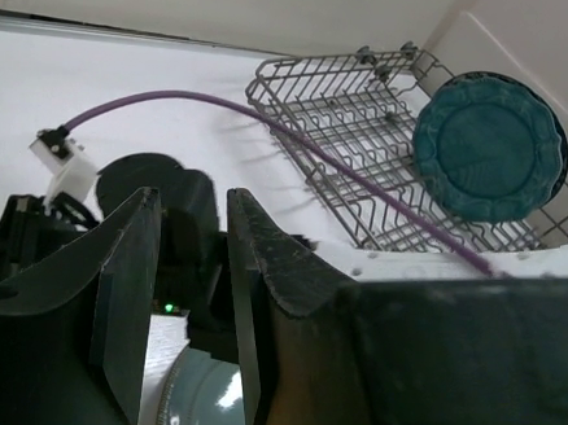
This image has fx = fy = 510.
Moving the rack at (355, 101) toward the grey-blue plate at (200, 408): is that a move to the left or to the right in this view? Left.
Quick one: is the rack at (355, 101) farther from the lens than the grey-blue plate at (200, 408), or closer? Farther.
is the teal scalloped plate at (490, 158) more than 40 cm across No.
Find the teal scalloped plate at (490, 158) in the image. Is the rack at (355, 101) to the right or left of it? Left.
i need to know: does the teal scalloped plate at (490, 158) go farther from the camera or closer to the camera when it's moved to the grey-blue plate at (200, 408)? Closer.
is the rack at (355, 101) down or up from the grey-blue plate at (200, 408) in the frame Up.
